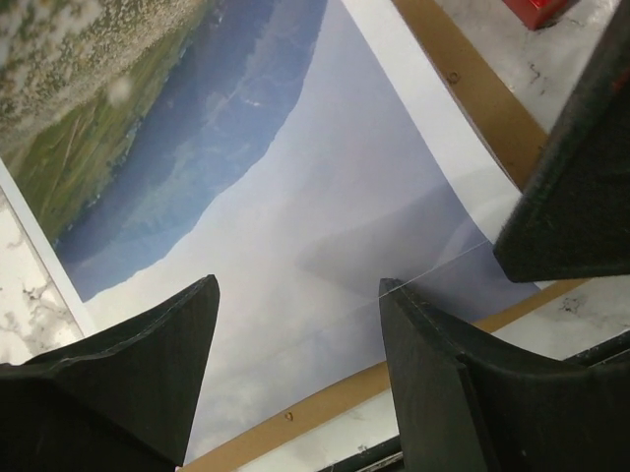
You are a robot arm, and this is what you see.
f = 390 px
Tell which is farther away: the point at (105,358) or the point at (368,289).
point at (368,289)
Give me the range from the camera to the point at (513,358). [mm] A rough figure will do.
74
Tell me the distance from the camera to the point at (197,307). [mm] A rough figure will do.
126
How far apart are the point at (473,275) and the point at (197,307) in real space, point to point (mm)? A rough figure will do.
117
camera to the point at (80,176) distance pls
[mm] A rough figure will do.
256
